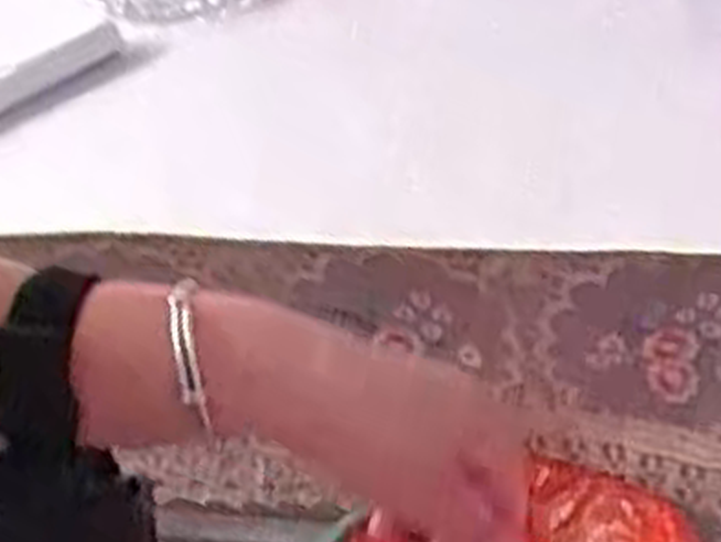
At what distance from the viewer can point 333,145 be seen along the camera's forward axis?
2.789 feet

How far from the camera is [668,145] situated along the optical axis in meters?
0.701

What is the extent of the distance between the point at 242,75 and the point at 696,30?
12.27 inches

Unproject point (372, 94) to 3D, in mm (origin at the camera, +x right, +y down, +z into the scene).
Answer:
(9, -122, 871)

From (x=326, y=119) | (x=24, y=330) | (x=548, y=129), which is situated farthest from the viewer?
(x=326, y=119)

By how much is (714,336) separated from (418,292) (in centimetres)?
16.8

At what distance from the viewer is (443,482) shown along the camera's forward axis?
17.76 inches

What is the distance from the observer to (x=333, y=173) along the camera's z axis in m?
0.846

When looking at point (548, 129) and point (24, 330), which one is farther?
point (548, 129)

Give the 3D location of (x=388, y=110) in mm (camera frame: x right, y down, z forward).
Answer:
(20, -109, 861)

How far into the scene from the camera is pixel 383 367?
45.0cm

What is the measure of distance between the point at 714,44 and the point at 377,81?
0.235m

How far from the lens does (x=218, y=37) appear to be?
91.1cm

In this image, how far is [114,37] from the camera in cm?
89.0

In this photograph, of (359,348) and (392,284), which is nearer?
(359,348)

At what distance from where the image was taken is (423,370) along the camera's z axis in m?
0.460

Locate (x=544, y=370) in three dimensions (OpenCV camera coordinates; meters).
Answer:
(0.107, 0.058, 0.722)

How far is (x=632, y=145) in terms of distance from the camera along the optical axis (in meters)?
0.720

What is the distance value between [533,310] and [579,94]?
0.177 metres

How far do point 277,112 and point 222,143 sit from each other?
46mm

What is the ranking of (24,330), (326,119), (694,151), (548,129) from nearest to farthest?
1. (24,330)
2. (694,151)
3. (548,129)
4. (326,119)

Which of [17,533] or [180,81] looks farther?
[180,81]

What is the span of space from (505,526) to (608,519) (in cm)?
31.9
